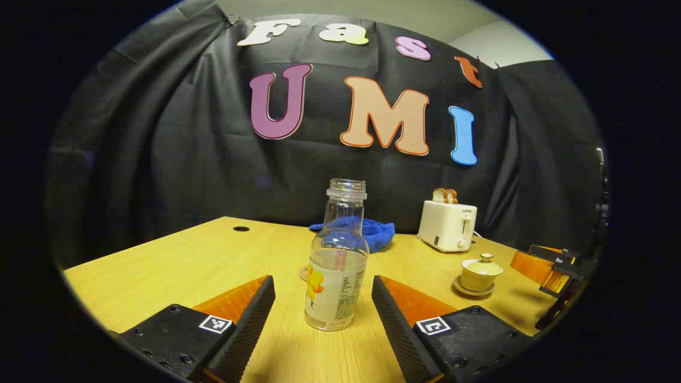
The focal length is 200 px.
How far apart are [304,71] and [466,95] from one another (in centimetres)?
74.4

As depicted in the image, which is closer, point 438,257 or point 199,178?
point 438,257

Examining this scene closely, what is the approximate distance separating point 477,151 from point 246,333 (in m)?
0.92

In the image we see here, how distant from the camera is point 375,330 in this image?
167 mm

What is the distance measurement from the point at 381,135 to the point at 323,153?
20.6 cm

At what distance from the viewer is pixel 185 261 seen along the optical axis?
0.25 m

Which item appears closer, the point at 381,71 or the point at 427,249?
the point at 427,249

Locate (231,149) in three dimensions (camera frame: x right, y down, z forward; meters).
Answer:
(-0.373, -0.171, 0.571)

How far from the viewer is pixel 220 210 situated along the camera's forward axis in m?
0.59

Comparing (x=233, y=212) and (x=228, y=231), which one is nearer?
(x=228, y=231)

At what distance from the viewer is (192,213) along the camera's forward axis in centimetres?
55.3

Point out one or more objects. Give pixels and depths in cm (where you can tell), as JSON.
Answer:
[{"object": "teacup", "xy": [481, 272]}, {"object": "clear water bottle", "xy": [336, 265]}, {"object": "wooden table", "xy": [182, 259], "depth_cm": 25.1}]

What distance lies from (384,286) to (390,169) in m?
0.55

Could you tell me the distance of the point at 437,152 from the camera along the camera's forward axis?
64.4 centimetres

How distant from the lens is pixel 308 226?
0.65 m

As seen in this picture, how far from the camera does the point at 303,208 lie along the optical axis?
0.63 metres

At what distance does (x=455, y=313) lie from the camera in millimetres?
69

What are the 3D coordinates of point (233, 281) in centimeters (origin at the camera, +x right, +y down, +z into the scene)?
(-16.8, 16.2, 23.8)
